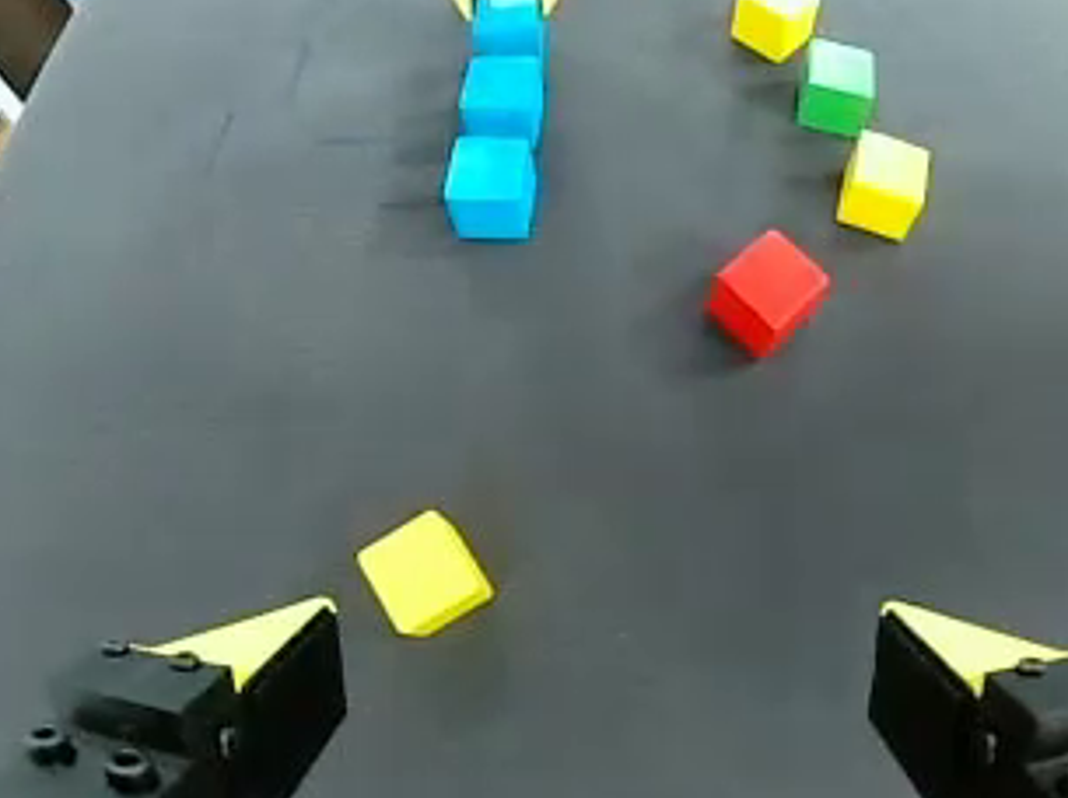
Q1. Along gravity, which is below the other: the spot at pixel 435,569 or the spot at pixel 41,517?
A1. spot at pixel 41,517

